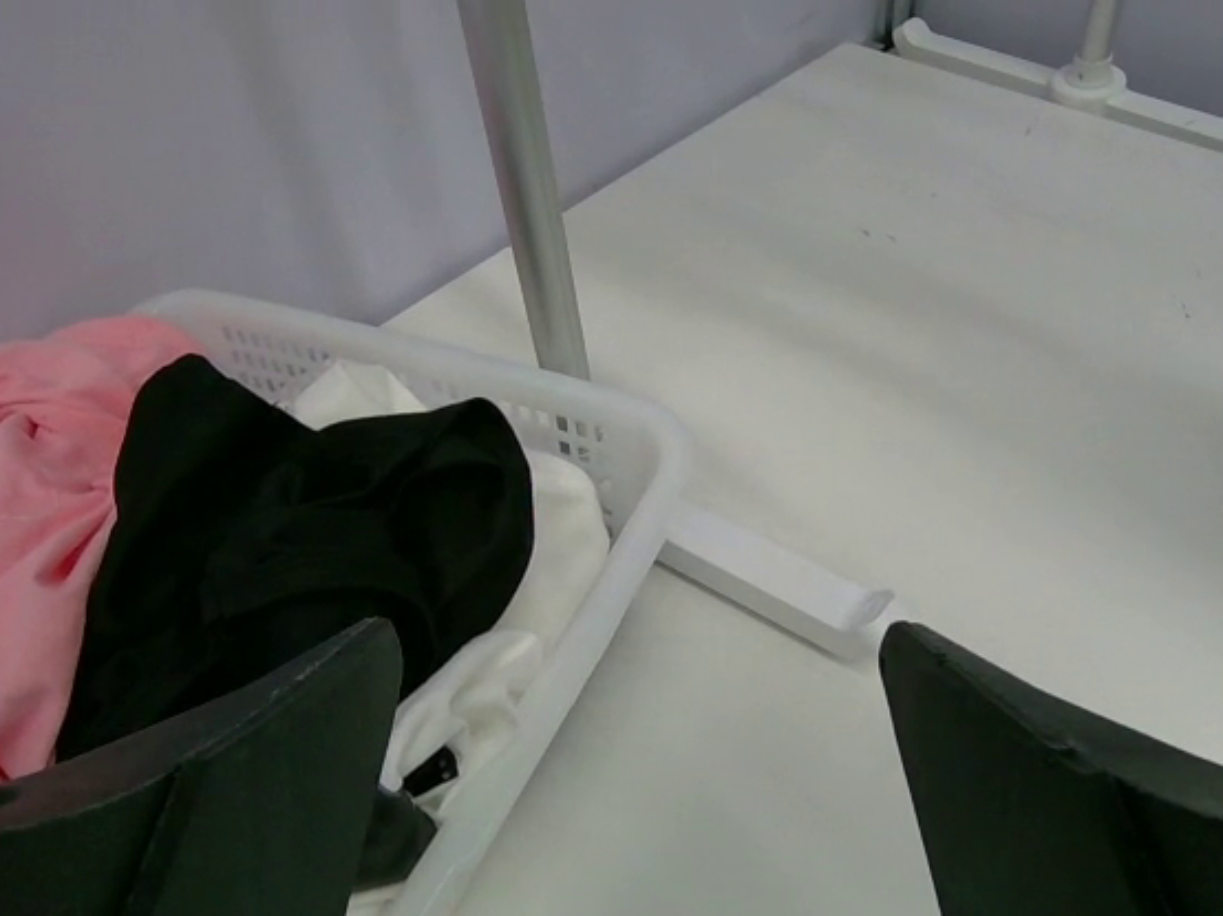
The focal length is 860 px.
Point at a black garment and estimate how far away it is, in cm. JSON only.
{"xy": [270, 530], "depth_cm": 27.3}
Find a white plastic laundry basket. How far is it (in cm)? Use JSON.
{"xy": [628, 442], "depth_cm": 37.8}
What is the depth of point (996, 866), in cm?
10.5
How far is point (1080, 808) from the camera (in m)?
0.085
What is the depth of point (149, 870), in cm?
7.5
